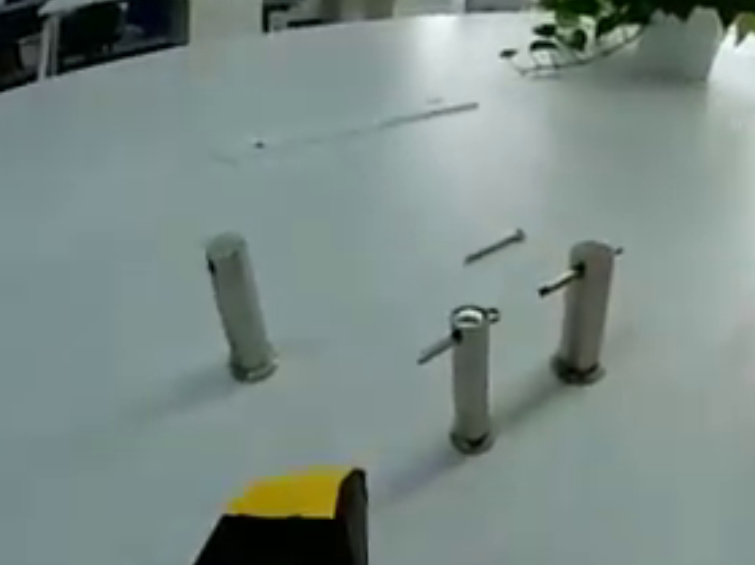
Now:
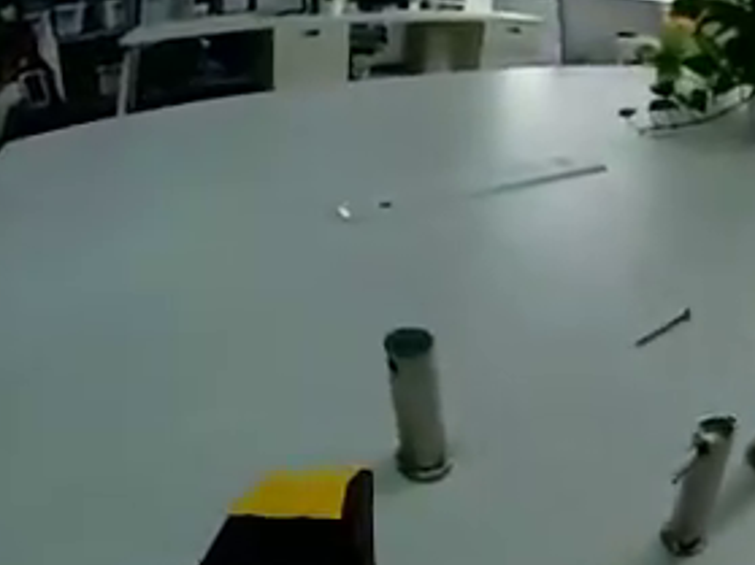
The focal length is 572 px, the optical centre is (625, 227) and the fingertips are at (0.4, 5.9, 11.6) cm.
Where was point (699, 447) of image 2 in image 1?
[455, 334]
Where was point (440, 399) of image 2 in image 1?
[258, 304]
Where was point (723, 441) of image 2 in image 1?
[480, 329]
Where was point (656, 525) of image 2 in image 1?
[447, 425]
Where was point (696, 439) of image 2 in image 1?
[452, 327]
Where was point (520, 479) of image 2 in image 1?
[334, 380]
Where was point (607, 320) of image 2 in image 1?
[444, 242]
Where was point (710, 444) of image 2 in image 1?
[464, 331]
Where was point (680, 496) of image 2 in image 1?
[455, 389]
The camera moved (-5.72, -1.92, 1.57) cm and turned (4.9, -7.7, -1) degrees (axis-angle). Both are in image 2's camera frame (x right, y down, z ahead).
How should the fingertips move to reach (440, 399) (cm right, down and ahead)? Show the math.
In image 1: (258, 304)
Lens distortion: too large to triangulate
Depth ≈ 21.1 cm
Right of the camera ≈ -7.3 cm
Down from the camera ≈ 6.9 cm
Offset = (right, down, depth) - fingertips = (-7.3, 6.9, 21.1) - (0.4, 5.9, 11.6) = (-7.7, 1.0, 9.5) cm
If I closed now, would that point be between the fingertips? no
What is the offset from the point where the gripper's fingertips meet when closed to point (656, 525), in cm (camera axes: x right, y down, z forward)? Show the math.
In image 1: (447, 425)
Lens distortion: too large to triangulate
Depth ≈ 20.7 cm
Right of the camera ≈ 1.2 cm
Down from the camera ≈ 12.0 cm
Offset = (right, down, depth) - fingertips = (1.2, 12.0, 20.7) - (0.4, 5.9, 11.6) = (0.8, 6.1, 9.1) cm
If I closed now, would that point be between the fingertips? no
